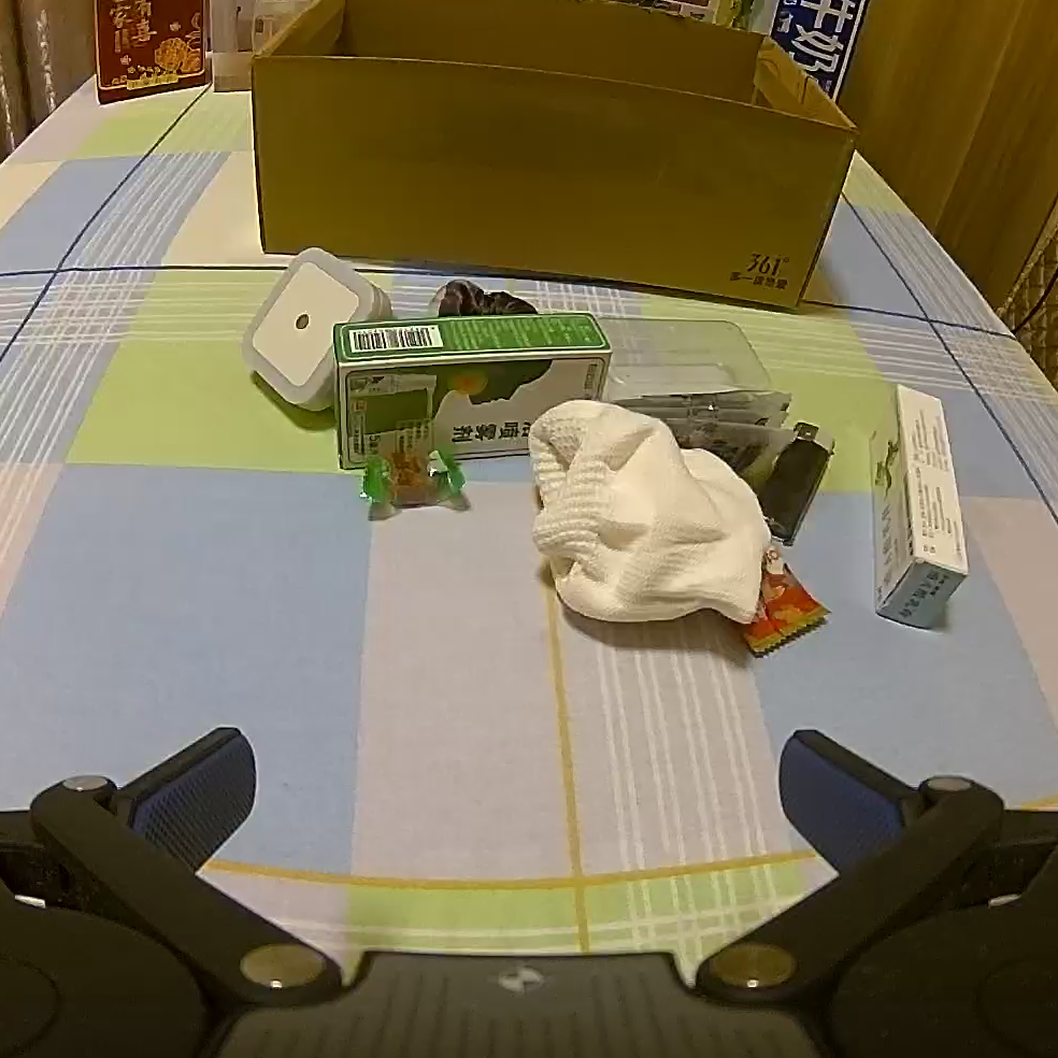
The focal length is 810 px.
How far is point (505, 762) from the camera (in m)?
0.262
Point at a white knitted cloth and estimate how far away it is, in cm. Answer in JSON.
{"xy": [649, 531], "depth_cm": 27.7}
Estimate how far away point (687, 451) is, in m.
0.322
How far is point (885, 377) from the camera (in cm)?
44.6
